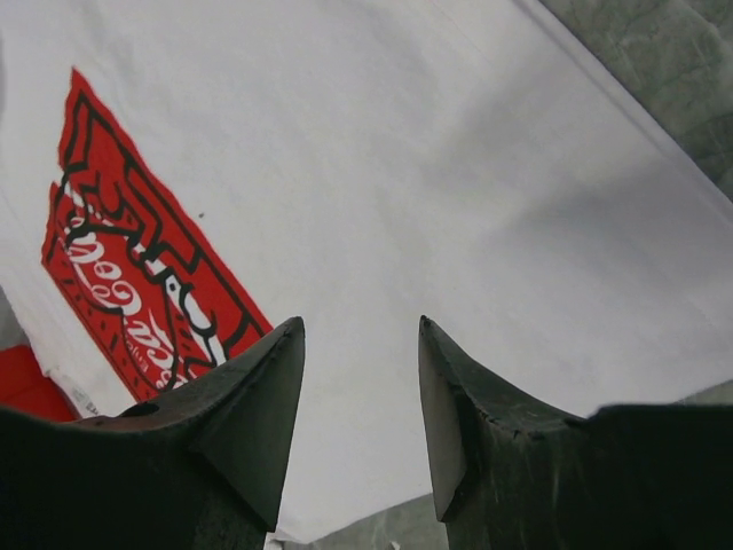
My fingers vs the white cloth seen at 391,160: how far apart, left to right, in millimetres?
From here, 12 mm to the right.
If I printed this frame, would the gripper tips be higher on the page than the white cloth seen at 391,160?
No.
